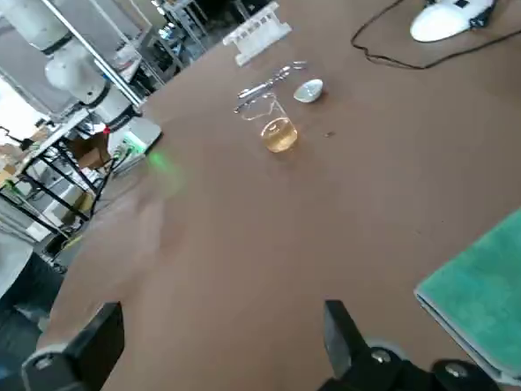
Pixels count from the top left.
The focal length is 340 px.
Would the hand remain short of the green cloth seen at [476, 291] following a 60 millimetres forward move along its axis? Answer yes or no. yes
Which way is the green cloth, left or right of the gripper jaws? Reply in plain English. To grasp the green cloth, the jaws have to slide right.
